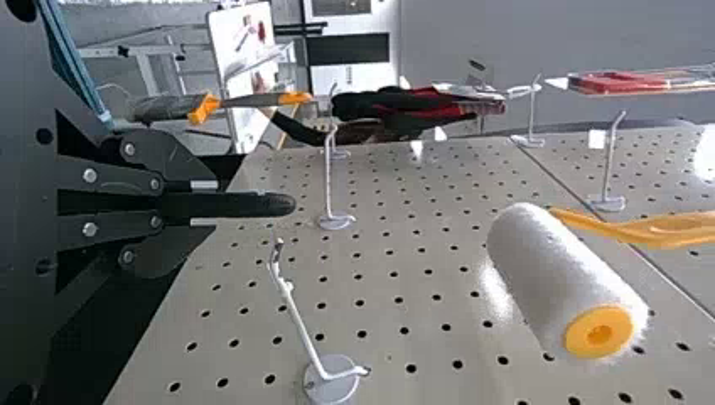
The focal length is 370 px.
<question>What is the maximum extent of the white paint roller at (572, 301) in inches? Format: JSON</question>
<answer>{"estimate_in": 3.1}</answer>
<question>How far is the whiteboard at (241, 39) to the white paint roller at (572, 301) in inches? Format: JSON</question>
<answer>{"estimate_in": 68.9}</answer>
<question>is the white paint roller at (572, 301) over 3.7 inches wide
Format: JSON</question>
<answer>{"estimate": false}</answer>
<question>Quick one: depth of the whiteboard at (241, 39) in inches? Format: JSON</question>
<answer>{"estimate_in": 63.0}</answer>
